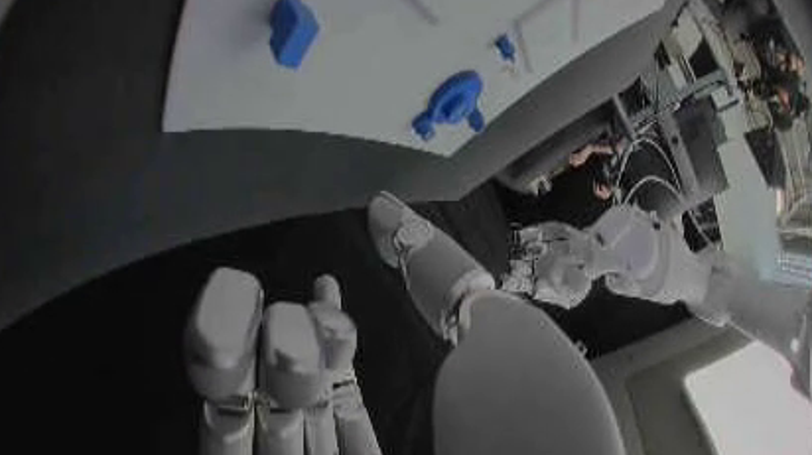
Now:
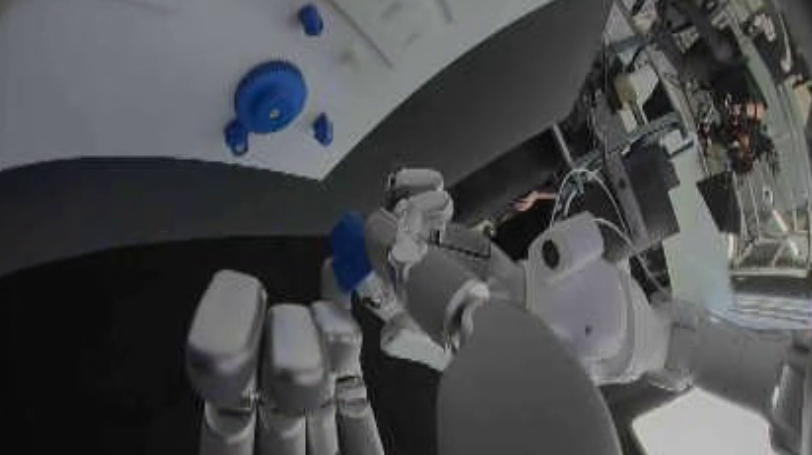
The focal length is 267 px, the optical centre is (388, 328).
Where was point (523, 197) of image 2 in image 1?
[578, 152]
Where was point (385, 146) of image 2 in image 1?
[498, 127]
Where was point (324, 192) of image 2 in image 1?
[449, 165]
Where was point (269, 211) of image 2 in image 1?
[400, 184]
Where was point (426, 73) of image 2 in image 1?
[547, 75]
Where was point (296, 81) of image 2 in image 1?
[477, 87]
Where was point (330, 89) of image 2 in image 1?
[488, 90]
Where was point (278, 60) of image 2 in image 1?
[471, 70]
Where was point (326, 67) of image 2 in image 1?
[493, 75]
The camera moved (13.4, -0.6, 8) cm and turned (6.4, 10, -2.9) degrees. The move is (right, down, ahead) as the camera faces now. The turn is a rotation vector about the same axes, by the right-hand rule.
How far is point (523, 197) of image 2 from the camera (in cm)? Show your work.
In image 1: (578, 152)
Lens distortion: too large to triangulate
Depth ≈ 149.8 cm
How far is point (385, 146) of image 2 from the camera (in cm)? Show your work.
In image 1: (498, 127)
Lens distortion: too large to triangulate
Depth ≈ 36.5 cm
